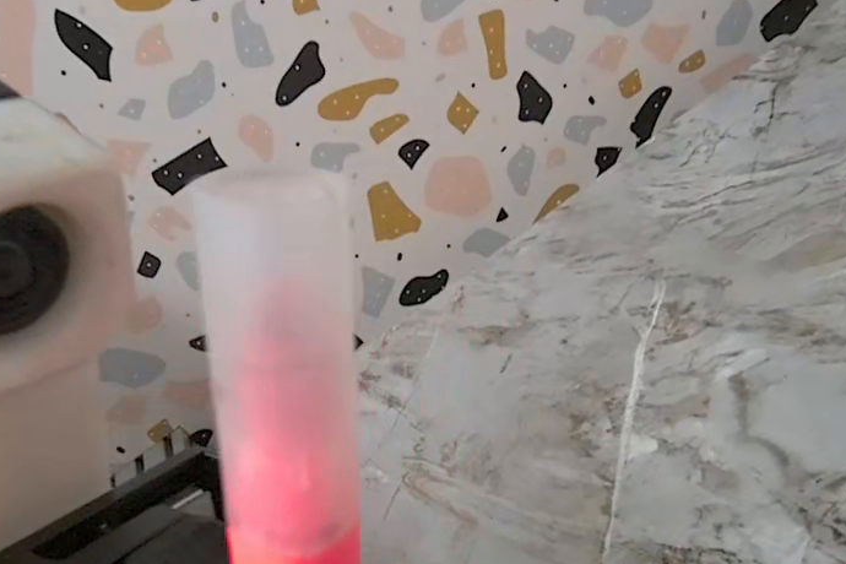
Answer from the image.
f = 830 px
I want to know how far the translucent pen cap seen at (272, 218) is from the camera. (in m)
0.076 meters
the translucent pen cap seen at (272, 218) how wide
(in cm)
1.4 centimeters
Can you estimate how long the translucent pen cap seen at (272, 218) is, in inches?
1.5 inches
